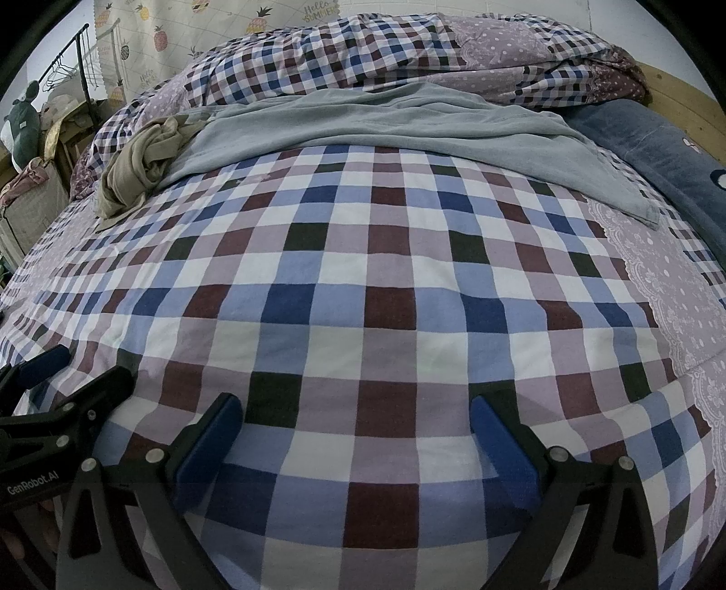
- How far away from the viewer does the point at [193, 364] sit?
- about 11.8 cm
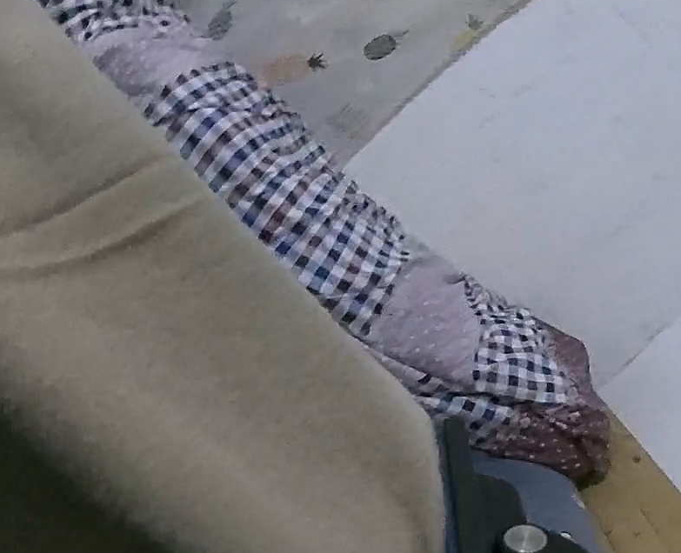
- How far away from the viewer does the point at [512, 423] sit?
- about 110.4 cm
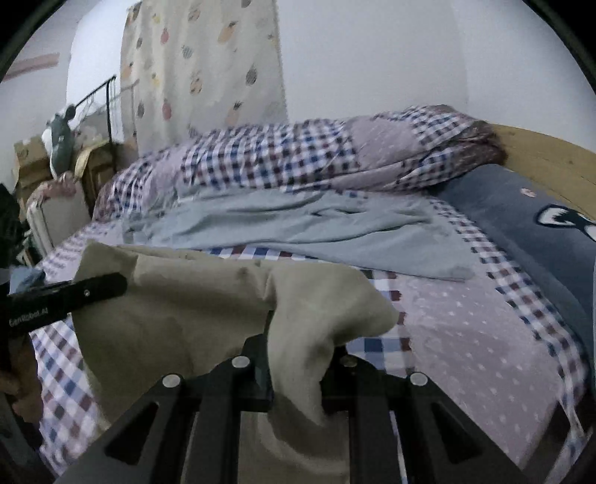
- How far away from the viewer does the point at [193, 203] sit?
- about 68.7 cm
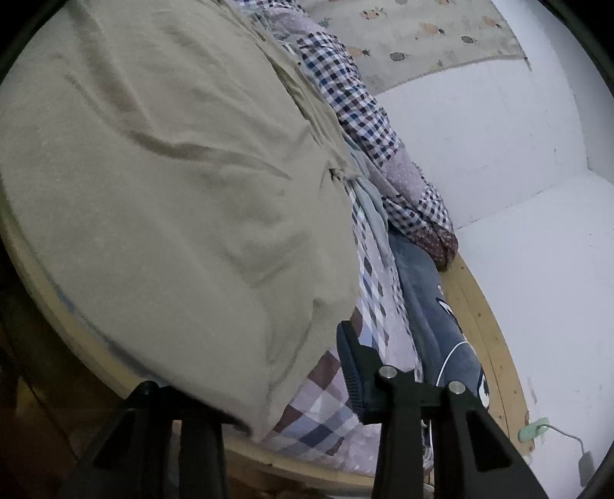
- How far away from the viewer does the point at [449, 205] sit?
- about 138.3 cm
